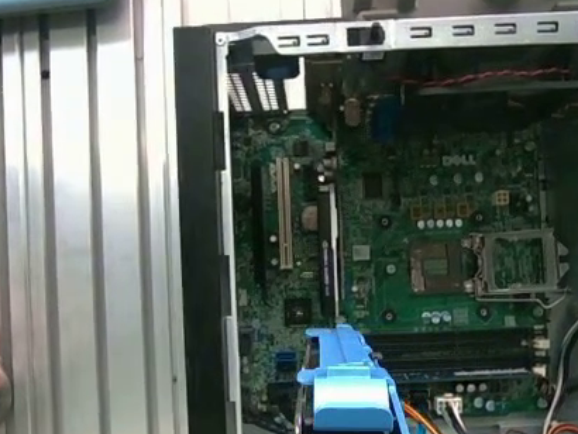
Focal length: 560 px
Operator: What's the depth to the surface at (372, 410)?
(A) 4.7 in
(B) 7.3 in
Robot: (A) 4.7 in
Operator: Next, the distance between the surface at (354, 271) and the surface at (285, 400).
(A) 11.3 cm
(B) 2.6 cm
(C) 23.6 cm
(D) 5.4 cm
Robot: (A) 11.3 cm
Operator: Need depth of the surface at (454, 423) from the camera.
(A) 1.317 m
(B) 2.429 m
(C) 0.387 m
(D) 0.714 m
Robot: (C) 0.387 m
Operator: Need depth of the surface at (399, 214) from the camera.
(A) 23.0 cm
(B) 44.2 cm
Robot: (B) 44.2 cm
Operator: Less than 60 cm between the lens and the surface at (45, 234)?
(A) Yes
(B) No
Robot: (A) Yes
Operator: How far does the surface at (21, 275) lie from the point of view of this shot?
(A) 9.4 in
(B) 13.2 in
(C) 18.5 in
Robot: (C) 18.5 in
